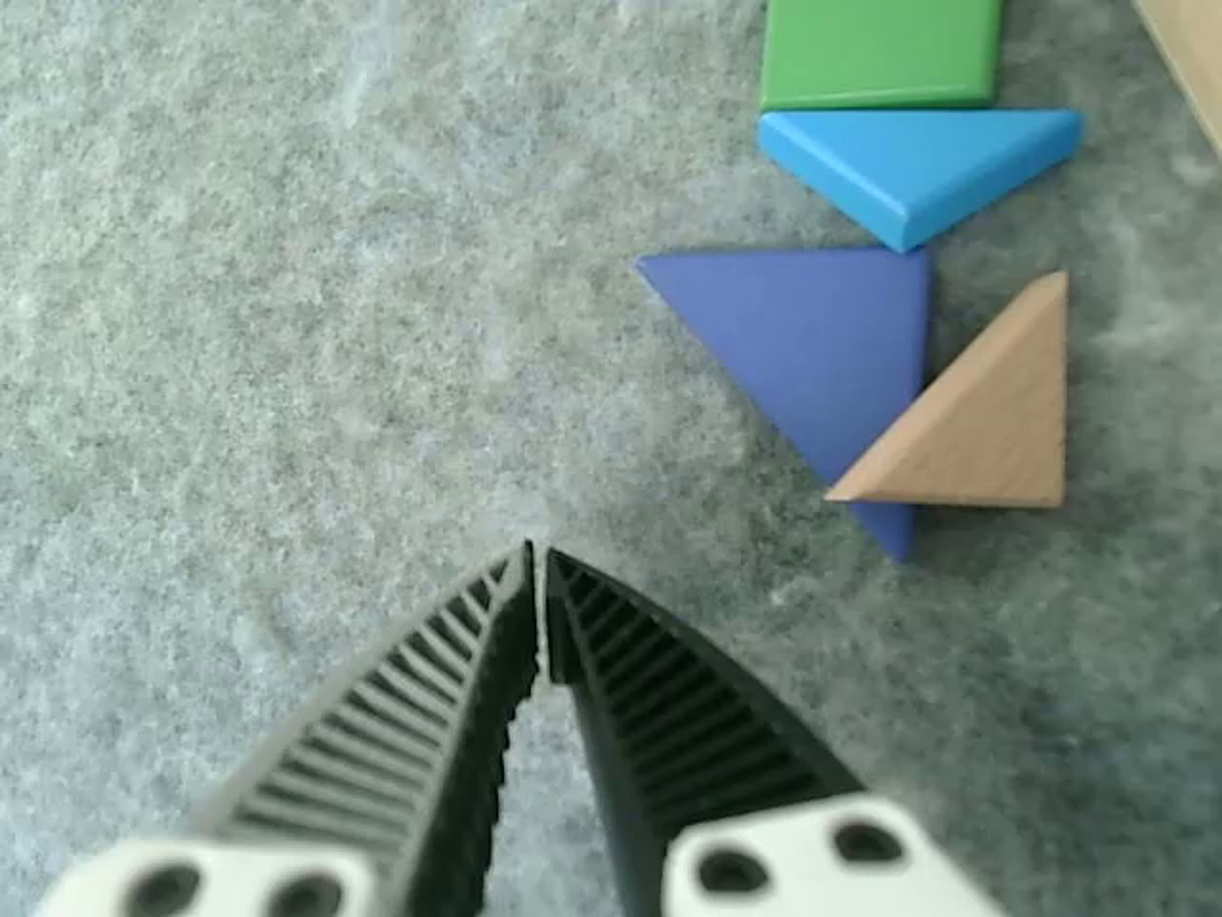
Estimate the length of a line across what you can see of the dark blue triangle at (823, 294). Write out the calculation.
True size ≈ 2.7 cm
Endpoints: (731, 375), (876, 248)
Apparent size = √((876 - 731)² + (375 - 248)²) = 193 px
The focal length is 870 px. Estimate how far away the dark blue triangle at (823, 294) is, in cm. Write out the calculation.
Depth = focal length × true size / apparent size = 870 × 2.7 / 193 = 12.2 cm
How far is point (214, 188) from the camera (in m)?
0.16
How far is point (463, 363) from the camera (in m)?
0.15
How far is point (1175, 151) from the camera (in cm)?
12.2
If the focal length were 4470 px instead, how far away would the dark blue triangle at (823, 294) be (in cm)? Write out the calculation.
Depth = focal length × true size / apparent size = 4470 × 2.7 / 193 = 62.5 cm
